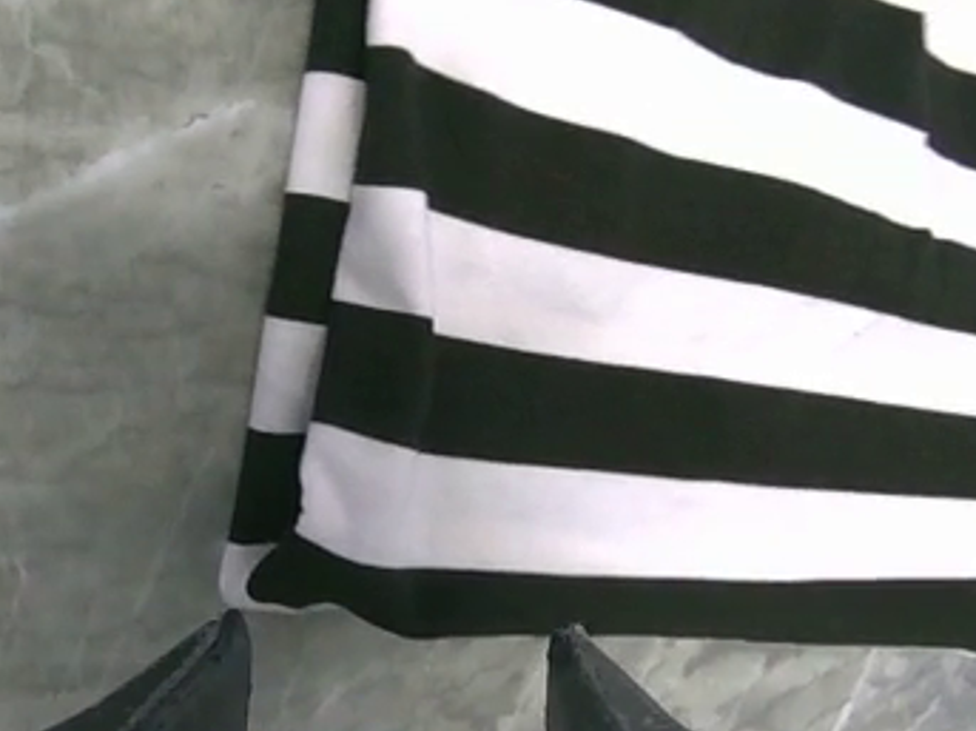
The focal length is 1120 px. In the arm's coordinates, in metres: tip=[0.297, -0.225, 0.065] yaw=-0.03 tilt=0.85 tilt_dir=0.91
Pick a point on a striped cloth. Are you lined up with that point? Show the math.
Striped cloth: at (692, 140)
Spot straight below the gripper: (256, 572)
Gap right in the image ≈ 0.079 m
Gap up in the image ≈ 0.073 m
Image right, in the arm's axes = (cos(yaw), sin(yaw)) = (cos(-0.03), sin(-0.03)) = (1.000, -0.030)
Image up, in the arm's axes = (-sin(yaw), cos(yaw)) = (0.030, 1.000)
Move = gap right × image right + gap up × image up = 0.079 × (1.000, -0.030) + 0.073 × (0.030, 1.000) = (0.081, 0.071) m
New position = tip + move = (0.297, -0.225) + (0.081, 0.071) = (0.378, -0.154) m
Length of the move = √(0.081² + 0.071²) = 0.108 m
Lined up (within 0.02 m)? 0.108 ≥ 0.02, so no
